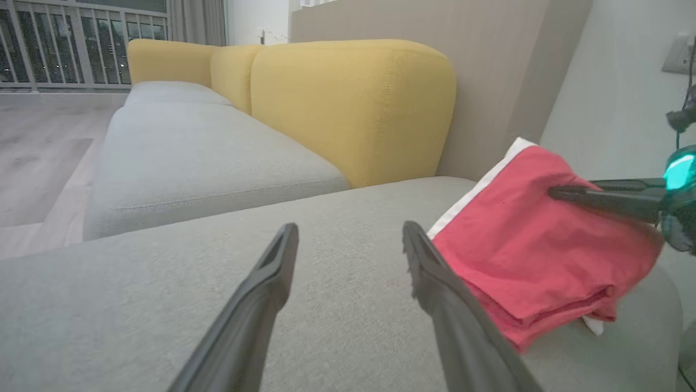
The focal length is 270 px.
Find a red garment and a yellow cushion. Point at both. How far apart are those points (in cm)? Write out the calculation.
Red garment: at (550, 257), depth ≈ 24.3 cm
Yellow cushion: at (354, 96), depth ≈ 71.8 cm
Gap in the image plane ≈ 38.9 cm
Depth gap = 71.8 − 24.3 = 47.5 cm
Total distance = √(gap in the image plane² + depth gap²) = √(38.9² + 47.5²) = 61.4 cm
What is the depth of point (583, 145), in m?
0.78
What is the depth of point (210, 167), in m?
0.58
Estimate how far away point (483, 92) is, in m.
0.75
